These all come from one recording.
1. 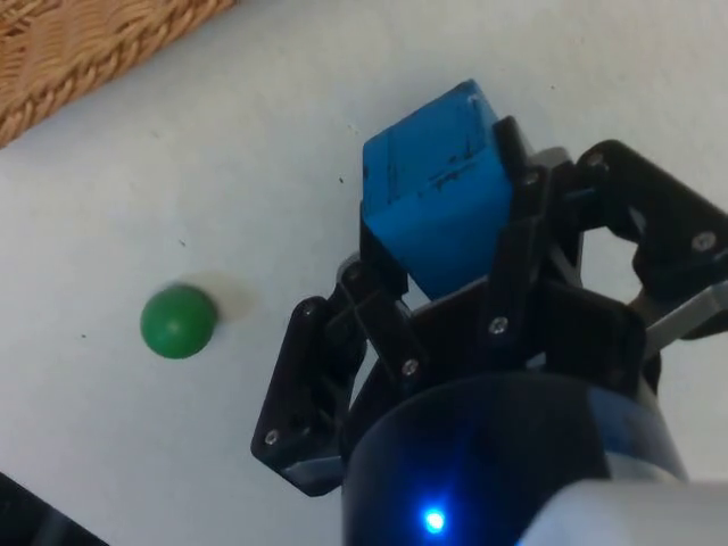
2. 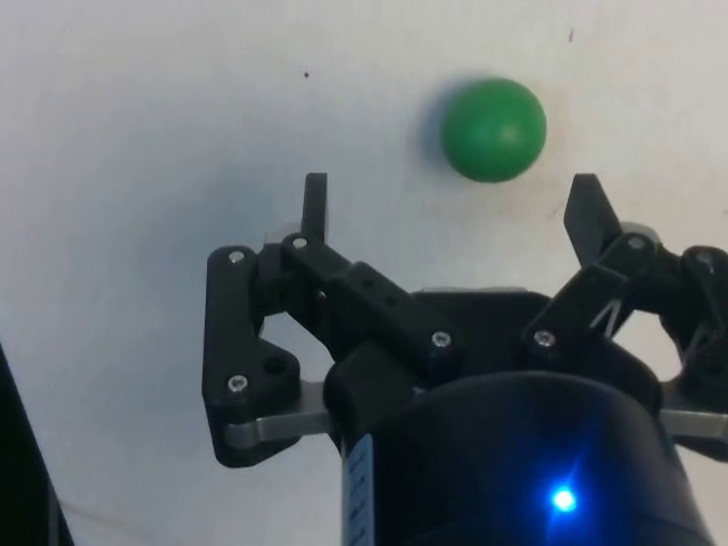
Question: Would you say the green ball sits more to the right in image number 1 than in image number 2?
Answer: No.

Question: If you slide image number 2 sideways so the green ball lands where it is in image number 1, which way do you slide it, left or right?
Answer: Left.

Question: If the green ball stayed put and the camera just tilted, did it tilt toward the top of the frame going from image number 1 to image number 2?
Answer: No.

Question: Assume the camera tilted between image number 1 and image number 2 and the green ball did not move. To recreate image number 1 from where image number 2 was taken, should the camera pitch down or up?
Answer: Up.

